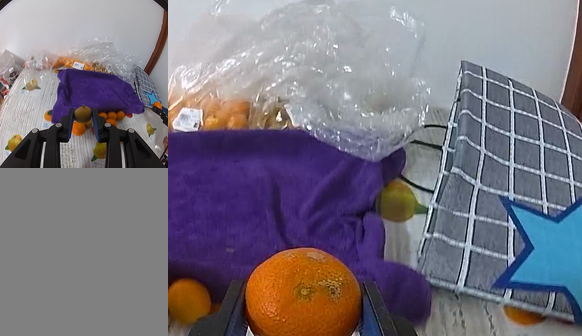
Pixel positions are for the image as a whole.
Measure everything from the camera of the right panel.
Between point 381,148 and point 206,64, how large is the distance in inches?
12.83

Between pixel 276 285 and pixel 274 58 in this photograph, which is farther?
pixel 274 58

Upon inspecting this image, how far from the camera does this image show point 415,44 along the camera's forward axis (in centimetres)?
30.8

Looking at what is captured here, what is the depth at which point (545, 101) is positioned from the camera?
407 mm

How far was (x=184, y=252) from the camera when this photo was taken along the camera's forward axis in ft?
0.79

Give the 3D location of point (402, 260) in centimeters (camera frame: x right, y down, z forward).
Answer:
(2.5, 7.7, 26.7)

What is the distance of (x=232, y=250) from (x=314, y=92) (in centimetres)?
21.8

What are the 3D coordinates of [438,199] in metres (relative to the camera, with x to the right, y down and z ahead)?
(0.061, 0.029, 0.304)

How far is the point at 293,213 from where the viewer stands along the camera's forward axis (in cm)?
29.1

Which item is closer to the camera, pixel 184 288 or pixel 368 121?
pixel 184 288

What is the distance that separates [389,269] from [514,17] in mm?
462

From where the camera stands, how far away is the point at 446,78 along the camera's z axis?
0.52 metres

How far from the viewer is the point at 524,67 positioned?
50.6cm

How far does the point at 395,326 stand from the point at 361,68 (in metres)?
0.32

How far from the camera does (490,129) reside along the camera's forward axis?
36.2 centimetres

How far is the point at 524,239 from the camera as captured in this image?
10.46 inches

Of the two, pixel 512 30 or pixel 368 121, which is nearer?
pixel 368 121
